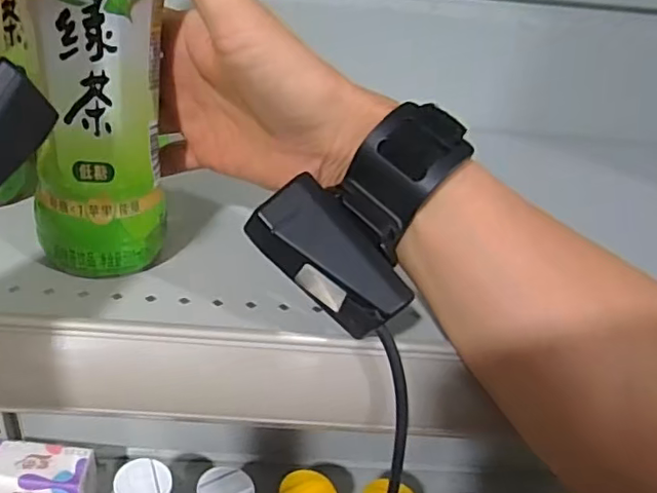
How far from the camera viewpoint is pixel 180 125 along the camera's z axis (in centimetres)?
30.0

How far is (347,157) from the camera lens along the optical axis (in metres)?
0.257

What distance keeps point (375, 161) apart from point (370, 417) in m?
0.112

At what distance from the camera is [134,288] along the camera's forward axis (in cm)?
28.6

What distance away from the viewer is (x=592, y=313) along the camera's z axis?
0.736 ft

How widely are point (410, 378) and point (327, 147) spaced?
0.108 m

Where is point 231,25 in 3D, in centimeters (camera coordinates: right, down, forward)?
(-3.9, -8.6, 23.2)

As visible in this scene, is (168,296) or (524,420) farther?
(168,296)

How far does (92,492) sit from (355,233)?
65.3 centimetres

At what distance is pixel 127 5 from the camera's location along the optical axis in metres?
0.232

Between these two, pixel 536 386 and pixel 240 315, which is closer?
pixel 536 386

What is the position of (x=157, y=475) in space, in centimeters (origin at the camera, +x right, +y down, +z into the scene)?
(-20.0, 26.8, 63.8)

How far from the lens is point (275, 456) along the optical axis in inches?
33.33

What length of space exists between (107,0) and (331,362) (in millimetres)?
173

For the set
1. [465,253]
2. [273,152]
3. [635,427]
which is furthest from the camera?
[273,152]

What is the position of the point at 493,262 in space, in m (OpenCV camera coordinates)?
(0.062, 0.007, 0.236)

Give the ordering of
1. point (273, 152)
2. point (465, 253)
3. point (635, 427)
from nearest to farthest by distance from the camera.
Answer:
point (635, 427), point (465, 253), point (273, 152)

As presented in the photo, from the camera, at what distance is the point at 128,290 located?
0.933 feet

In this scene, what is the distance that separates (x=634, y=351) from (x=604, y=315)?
0.052ft

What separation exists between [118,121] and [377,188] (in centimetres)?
11.8

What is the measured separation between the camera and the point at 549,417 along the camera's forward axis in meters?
0.231

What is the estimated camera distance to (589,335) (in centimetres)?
21.9
